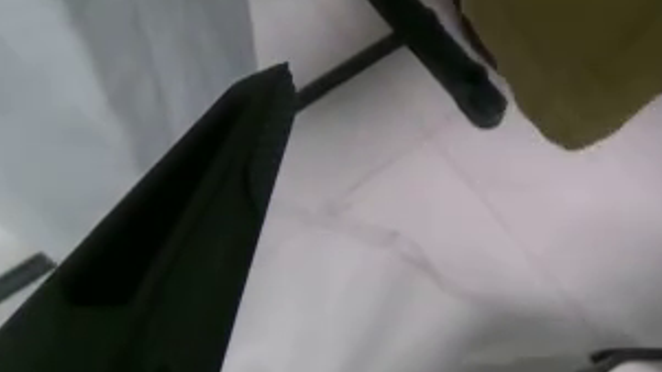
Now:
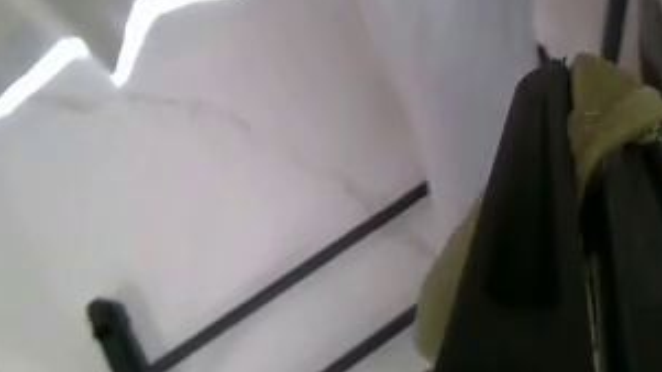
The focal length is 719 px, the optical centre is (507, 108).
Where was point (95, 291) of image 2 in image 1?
out of view
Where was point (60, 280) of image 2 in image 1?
out of view
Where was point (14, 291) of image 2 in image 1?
out of view
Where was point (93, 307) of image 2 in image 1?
out of view
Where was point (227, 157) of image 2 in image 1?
out of view
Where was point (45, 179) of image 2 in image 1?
out of view
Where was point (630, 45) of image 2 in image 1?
out of view
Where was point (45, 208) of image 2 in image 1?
out of view
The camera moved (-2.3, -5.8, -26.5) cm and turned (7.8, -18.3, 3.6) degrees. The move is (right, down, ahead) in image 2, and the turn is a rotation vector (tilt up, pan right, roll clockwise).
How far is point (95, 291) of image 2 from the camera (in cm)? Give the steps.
Match in image 1: out of view, so can't triangulate
Depth by eye ≈ 100.5 cm
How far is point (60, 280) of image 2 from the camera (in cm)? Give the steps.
Match in image 1: out of view, so can't triangulate
Depth by eye ≈ 101.6 cm
